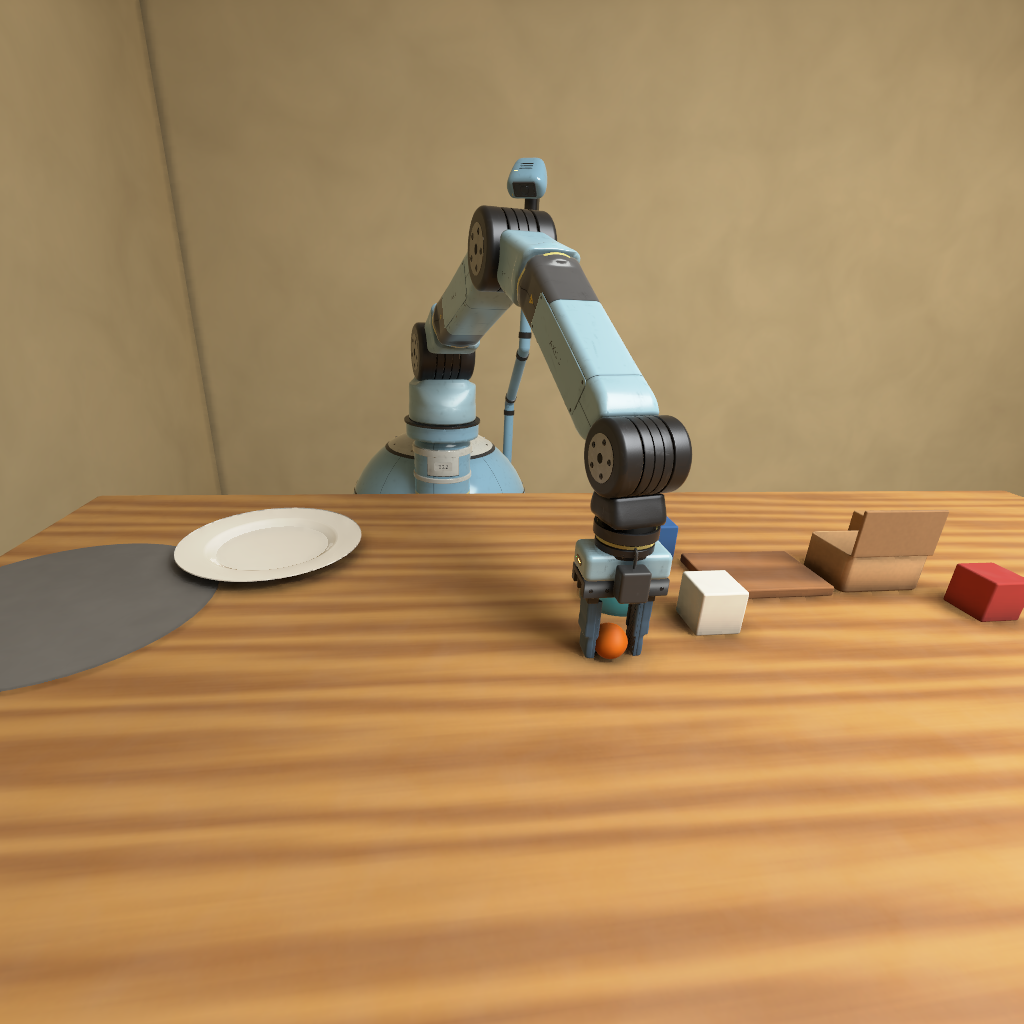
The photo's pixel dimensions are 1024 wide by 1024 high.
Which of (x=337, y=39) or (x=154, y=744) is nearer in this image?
(x=154, y=744)

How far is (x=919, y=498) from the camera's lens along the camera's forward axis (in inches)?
47.41

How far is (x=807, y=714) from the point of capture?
540mm

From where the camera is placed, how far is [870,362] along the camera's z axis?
112.46 inches

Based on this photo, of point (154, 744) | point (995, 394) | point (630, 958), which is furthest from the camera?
point (995, 394)

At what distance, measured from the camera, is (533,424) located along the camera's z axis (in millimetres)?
2720

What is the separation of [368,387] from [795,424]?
7.458 ft

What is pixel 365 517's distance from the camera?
0.957m

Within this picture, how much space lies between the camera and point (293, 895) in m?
0.357

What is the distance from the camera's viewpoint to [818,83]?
2.330 meters

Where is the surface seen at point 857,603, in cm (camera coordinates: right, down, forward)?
(48.7, 12.9, 75.3)

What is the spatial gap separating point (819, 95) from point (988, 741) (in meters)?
2.890

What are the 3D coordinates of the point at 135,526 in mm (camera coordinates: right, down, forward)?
(-619, 24, 878)

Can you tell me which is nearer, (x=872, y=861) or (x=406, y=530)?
(x=872, y=861)

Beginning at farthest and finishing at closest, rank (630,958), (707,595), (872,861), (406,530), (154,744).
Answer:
(406,530) → (707,595) → (154,744) → (872,861) → (630,958)

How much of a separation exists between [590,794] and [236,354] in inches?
99.88

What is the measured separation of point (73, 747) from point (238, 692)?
0.130 metres

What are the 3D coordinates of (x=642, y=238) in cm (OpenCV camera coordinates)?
(60.2, -126.1, 246.3)

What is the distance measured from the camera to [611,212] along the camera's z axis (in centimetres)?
240.4

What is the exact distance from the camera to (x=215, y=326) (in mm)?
2349

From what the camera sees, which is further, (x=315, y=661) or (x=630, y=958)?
(x=315, y=661)

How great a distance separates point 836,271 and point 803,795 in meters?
2.956

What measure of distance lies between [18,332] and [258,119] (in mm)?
1351
